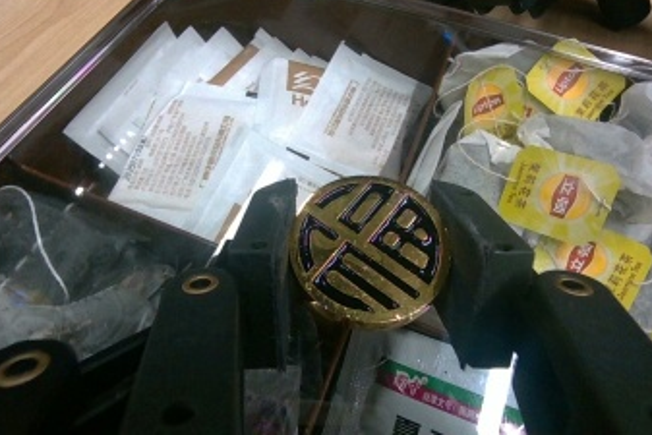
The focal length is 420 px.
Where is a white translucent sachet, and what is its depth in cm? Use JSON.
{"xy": [366, 101], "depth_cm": 18.9}
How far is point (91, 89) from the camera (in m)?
0.16
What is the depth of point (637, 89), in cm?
15.4
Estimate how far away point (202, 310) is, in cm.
6.5
